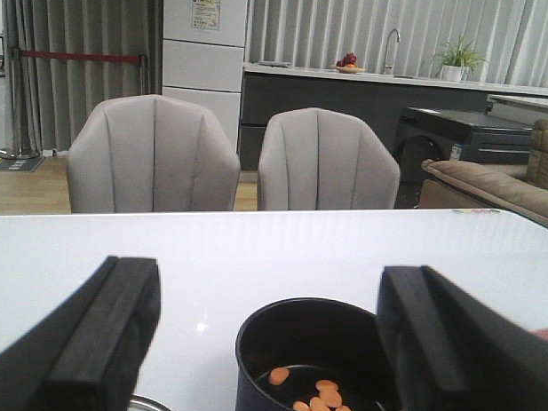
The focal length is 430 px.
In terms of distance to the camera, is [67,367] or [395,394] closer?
[67,367]

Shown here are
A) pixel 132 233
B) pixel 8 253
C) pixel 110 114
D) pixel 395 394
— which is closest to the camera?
pixel 395 394

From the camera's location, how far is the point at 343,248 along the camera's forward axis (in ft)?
2.692

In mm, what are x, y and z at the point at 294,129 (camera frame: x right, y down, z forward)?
(66, -247, 1397)

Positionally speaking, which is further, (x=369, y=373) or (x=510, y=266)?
(x=510, y=266)

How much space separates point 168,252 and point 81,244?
145 mm

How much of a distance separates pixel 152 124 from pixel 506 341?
1.331 metres

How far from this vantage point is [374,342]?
0.452 m

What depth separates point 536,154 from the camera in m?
1.930

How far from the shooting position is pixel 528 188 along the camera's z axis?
5.228ft

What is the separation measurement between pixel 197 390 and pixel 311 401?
4.59 inches

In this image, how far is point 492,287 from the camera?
29.12 inches

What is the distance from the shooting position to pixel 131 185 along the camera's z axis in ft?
4.240

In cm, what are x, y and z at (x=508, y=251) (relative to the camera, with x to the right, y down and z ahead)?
(47.0, 9.2, 88.6)

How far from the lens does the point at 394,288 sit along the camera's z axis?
96mm

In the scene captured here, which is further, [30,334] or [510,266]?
[510,266]

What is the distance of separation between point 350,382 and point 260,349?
10.3cm

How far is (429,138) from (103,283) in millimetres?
2274

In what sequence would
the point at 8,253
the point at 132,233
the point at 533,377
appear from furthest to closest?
the point at 132,233 → the point at 8,253 → the point at 533,377

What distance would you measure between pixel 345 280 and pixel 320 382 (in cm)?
24.9

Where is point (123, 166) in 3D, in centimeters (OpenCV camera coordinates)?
(-43.7, -11.4, 126.8)

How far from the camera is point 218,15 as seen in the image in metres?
2.899

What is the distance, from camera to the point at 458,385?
0.244 ft
